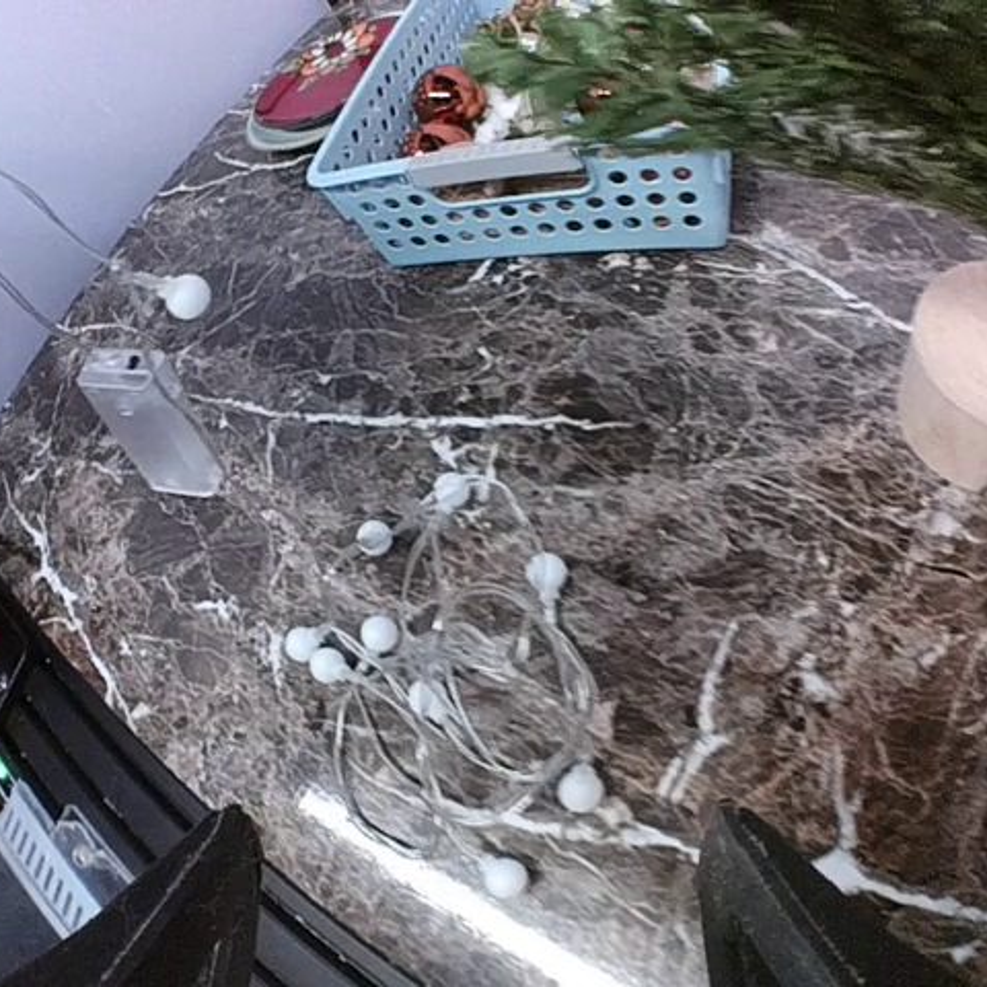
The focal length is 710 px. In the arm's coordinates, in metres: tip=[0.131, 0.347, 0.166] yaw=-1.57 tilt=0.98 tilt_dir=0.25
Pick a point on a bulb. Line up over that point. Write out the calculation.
Bulb: at (580, 790)
Spot straight below the gripper: (634, 839)
Gap right in the image ≈ -0.018 m
Gap up in the image ≈ 0.020 m
Image right, in the arm's axes = (cos(yaw), sin(yaw)) = (cos(-1.57), sin(-1.57)) = (0.001, -1.000)
Image up, in the arm's axes = (-sin(yaw), cos(yaw)) = (1.000, 0.001)
Move = gap right × image right + gap up × image up = -0.018 × (0.001, -1.000) + 0.020 × (1.000, 0.001) = (0.020, 0.018) m
Goal = tip + move = (0.131, 0.347) + (0.020, 0.018) = (0.151, 0.365) m
Length of the move = √(0.020² + 0.018²) = 0.027 m
Lined up already (within 0.02 m)? 0.027 ≥ 0.02, so no
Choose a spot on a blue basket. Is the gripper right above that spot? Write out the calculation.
Blue basket: at (656, 200)
Spot straight below the gripper: (634, 839)
Gap right in the image ≈ 0.046 m
Gap up in the image ≈ 0.263 m
Image right, in the arm's axes = (cos(yaw), sin(yaw)) = (cos(-1.57), sin(-1.57)) = (0.001, -1.000)
Image up, in the arm's axes = (-sin(yaw), cos(yaw)) = (1.000, 0.001)
Move = gap right × image right + gap up × image up = 0.046 × (0.001, -1.000) + 0.263 × (1.000, 0.001) = (0.263, -0.046) m
Goal = tip + move = (0.131, 0.347) + (0.263, -0.046) = (0.394, 0.301) m
Length of the move = √(0.263² + (-0.046)²) = 0.267 m
Lined up (within 0.02 m)? 0.267 ≥ 0.02, so no
